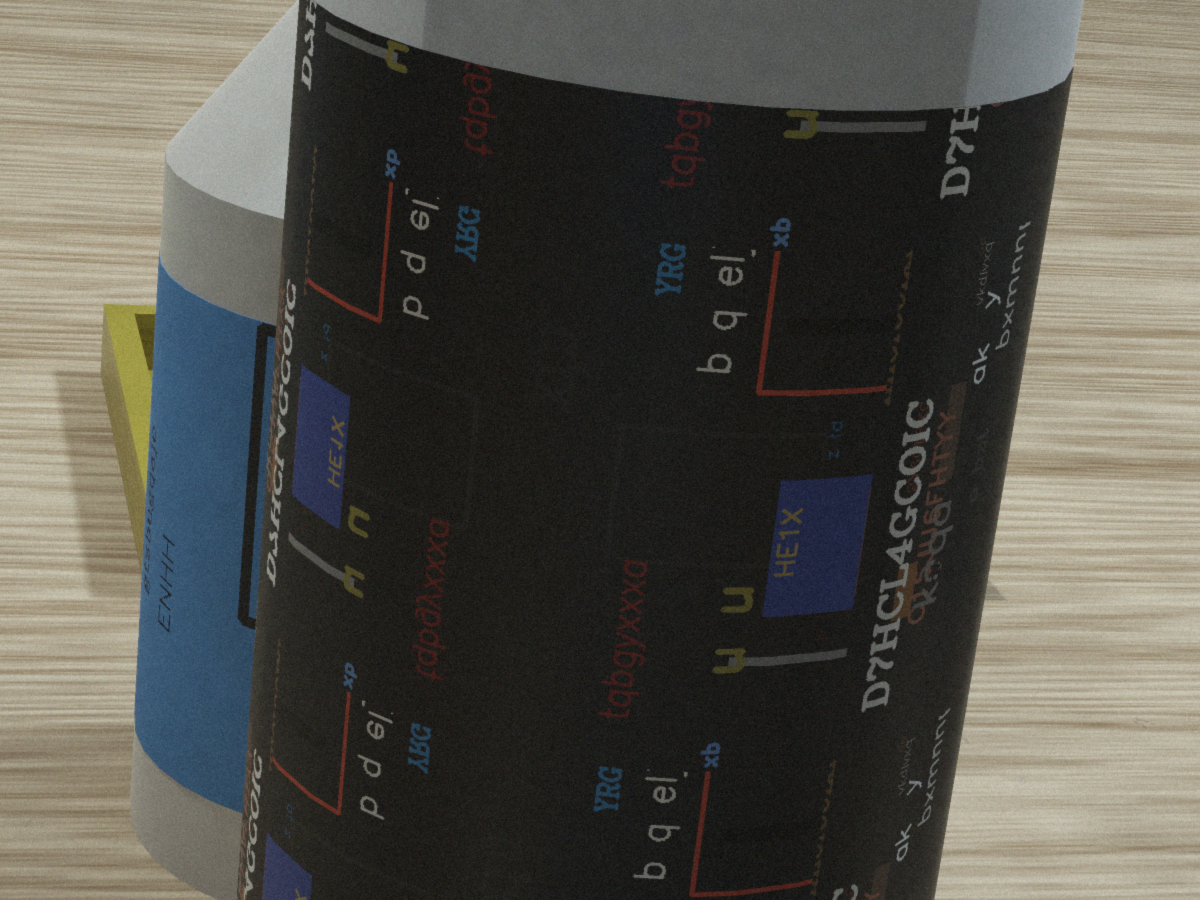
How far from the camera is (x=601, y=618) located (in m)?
0.257

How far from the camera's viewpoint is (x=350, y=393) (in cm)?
26.3

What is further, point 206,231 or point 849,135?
point 206,231

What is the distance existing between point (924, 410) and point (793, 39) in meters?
0.040

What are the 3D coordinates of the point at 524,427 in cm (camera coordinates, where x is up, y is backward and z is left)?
(0.2, -25.3, 0.7)

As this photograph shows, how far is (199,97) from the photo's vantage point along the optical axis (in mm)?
843

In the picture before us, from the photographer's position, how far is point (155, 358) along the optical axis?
0.394 m

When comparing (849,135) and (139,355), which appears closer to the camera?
(849,135)

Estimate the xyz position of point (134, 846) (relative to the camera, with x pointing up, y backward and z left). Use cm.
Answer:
(-5.8, -41.3, 6.9)

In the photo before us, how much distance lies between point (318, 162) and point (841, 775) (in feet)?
0.253

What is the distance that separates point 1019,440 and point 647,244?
39.3cm

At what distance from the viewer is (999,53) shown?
25.0cm

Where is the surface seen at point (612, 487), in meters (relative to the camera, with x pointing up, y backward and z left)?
(-0.003, -0.253, -0.001)

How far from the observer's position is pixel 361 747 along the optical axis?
0.271 meters

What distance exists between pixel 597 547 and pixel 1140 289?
20.58 inches

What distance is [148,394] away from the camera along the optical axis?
549mm

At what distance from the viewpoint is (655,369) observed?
0.249 m

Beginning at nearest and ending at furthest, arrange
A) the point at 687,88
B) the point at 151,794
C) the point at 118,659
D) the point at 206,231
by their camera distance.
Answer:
the point at 687,88
the point at 206,231
the point at 151,794
the point at 118,659

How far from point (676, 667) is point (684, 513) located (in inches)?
0.60

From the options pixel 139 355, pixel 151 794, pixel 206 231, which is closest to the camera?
pixel 206 231

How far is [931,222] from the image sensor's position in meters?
0.252

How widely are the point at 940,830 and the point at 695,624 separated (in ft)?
0.163
